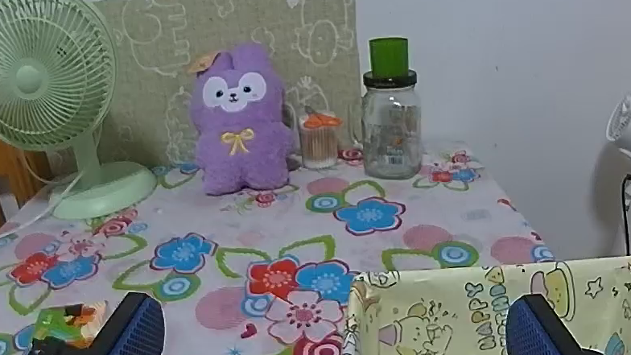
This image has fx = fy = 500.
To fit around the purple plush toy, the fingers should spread 0.128 metres.
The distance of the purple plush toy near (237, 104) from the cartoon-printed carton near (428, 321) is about 0.452 metres.
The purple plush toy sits 0.670 metres from the camera.
